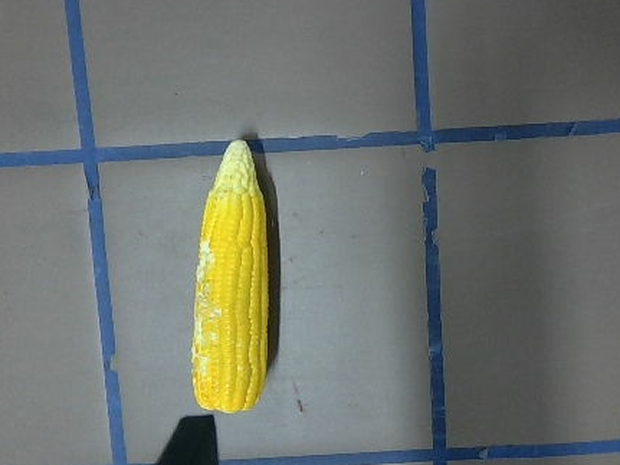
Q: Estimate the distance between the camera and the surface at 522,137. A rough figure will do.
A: 46 cm
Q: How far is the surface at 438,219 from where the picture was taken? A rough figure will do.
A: 47 cm
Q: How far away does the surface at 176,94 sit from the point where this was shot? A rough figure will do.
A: 47 cm
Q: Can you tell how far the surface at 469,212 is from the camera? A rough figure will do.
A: 47 cm
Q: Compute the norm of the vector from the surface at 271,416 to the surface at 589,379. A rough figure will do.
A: 24 cm
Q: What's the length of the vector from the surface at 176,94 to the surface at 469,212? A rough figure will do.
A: 22 cm
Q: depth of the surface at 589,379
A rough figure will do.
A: 49 cm
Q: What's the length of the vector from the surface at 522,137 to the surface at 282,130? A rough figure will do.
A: 17 cm
